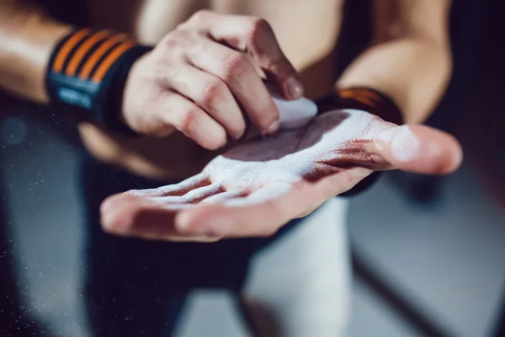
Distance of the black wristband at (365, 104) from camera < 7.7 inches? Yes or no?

no

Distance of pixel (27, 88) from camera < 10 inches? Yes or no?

no

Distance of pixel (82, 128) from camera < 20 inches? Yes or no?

yes

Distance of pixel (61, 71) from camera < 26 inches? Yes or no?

yes

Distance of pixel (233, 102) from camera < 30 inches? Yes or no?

yes

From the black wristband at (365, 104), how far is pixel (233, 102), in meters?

approximately 0.103 meters

